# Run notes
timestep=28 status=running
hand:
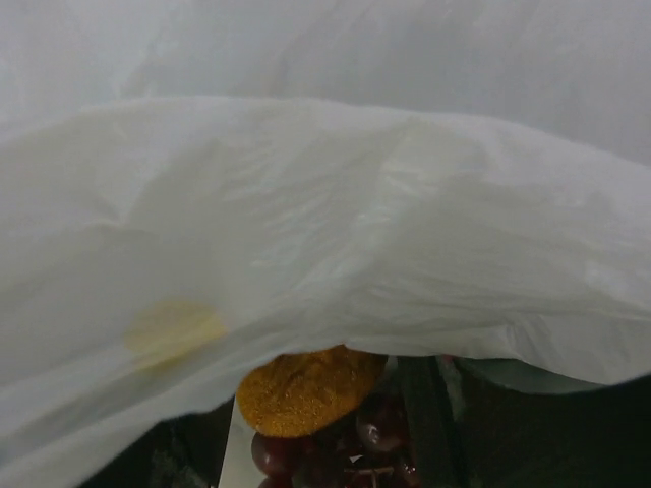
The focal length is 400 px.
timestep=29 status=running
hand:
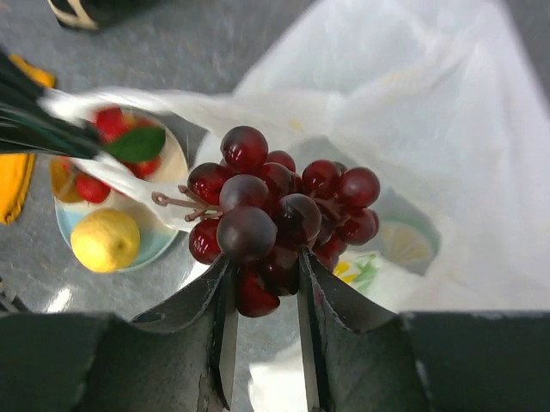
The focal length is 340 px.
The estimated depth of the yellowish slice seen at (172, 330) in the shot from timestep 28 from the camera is 90mm.
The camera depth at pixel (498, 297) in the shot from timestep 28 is 94mm.
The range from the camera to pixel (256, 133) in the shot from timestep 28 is 104mm.
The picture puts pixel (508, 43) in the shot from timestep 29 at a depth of 340mm.
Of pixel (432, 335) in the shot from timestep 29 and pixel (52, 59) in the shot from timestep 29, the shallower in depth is pixel (432, 335) in the shot from timestep 29.
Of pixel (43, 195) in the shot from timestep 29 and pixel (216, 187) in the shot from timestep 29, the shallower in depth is pixel (216, 187) in the shot from timestep 29.
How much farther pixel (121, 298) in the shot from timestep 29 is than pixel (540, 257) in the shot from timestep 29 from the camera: 113mm.
